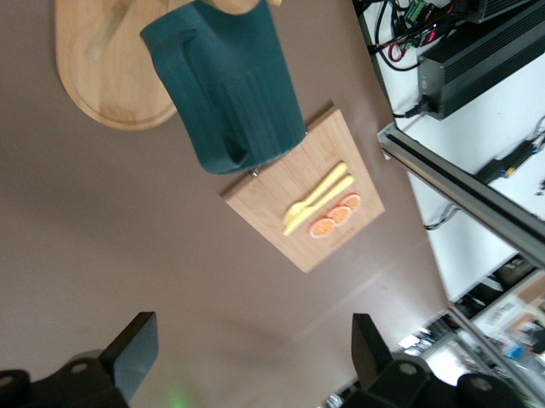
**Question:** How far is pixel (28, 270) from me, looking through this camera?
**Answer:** About 0.478 m from the camera.

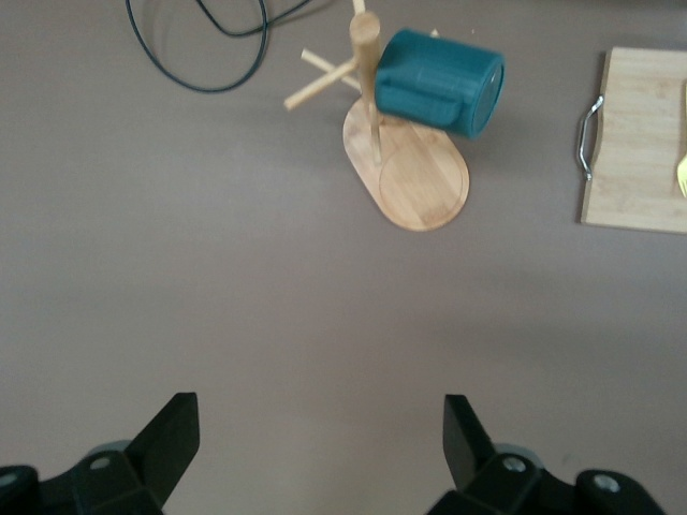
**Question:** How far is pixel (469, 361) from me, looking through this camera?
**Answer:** About 0.634 m from the camera.

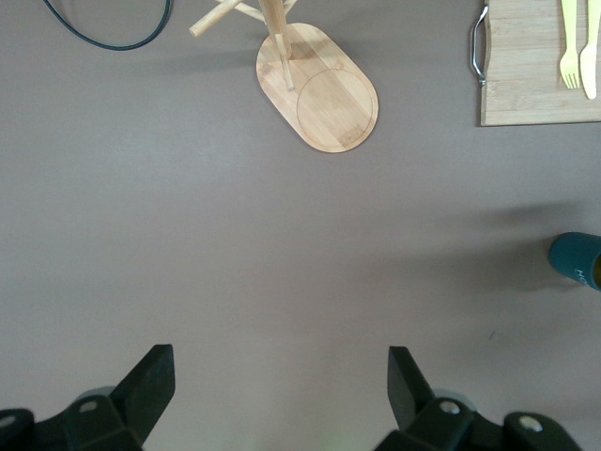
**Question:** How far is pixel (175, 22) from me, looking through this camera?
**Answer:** About 0.573 m from the camera.

